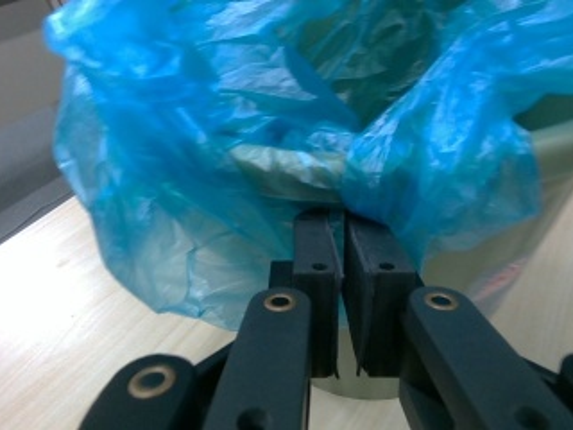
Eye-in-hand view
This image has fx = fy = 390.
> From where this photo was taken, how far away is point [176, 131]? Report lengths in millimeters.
101 mm.
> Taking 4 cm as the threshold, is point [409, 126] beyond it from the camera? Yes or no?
Yes.
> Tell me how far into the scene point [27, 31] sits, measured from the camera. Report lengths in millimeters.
1336 mm.
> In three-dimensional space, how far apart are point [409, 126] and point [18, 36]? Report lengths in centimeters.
163.8 cm.
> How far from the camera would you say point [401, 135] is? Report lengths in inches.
3.6 in.
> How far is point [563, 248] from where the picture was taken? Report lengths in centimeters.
29.9 cm.
